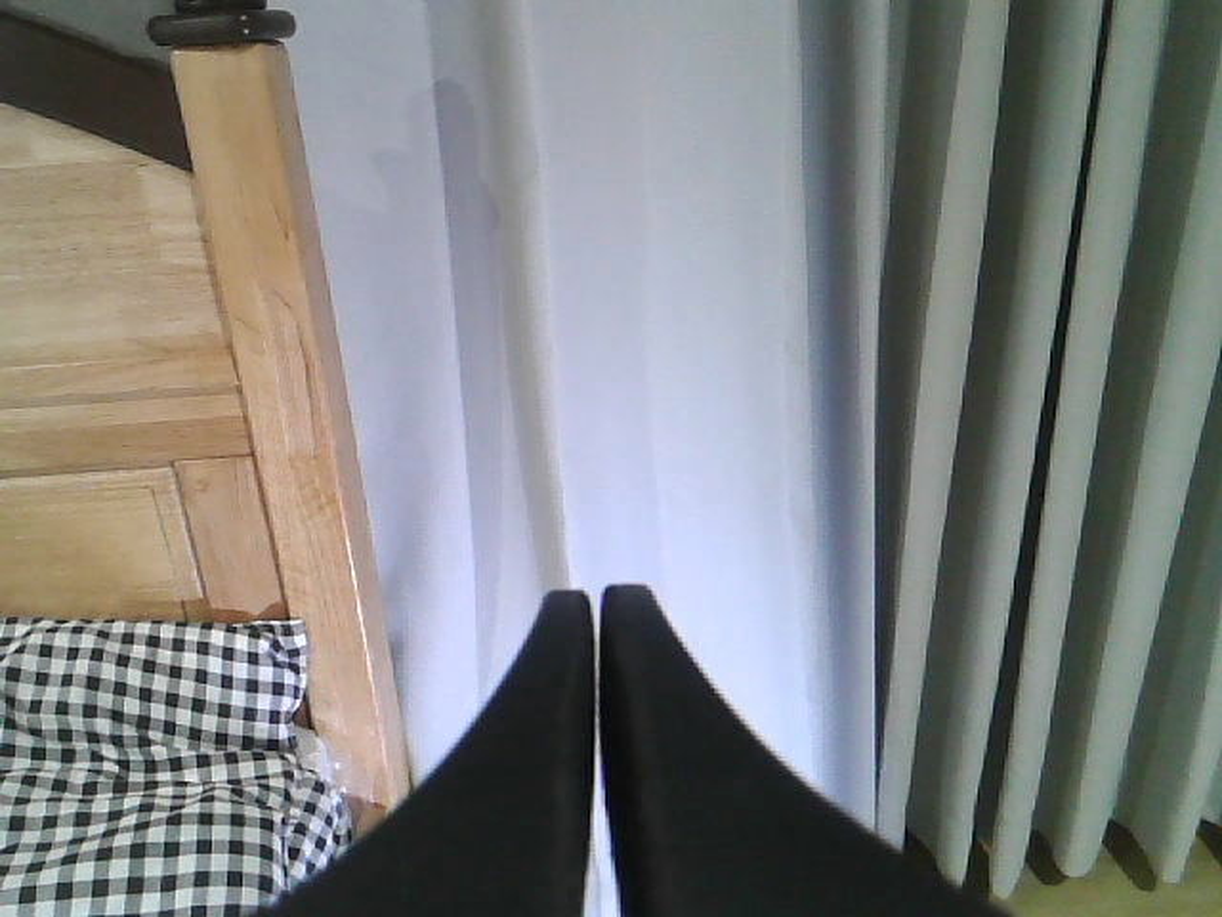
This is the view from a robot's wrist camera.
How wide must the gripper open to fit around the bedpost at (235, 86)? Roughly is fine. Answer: 0.07 meters
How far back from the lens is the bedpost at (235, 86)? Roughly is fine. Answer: 0.61 meters
